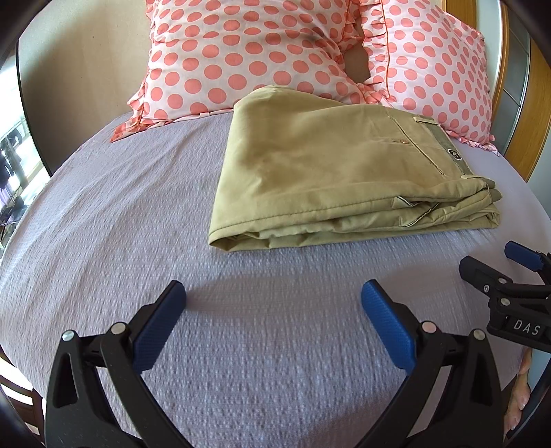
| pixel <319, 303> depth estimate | 10.7 cm |
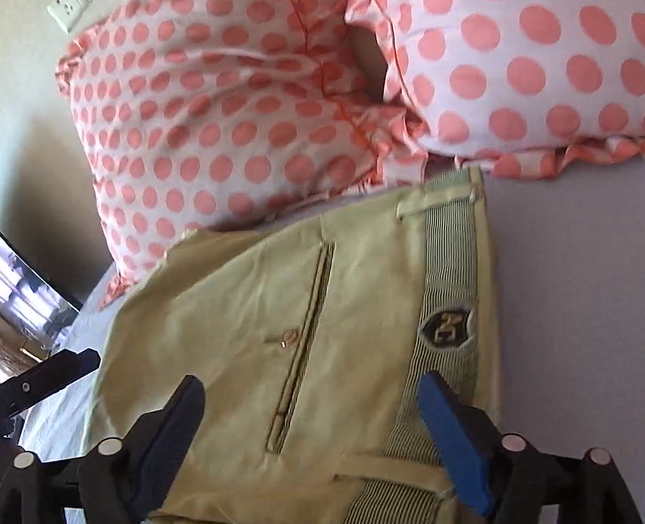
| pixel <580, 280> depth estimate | 13.6 cm |
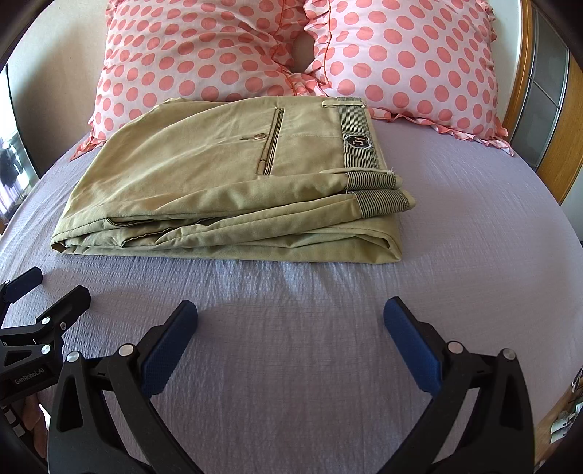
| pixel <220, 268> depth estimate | 12.7 cm |
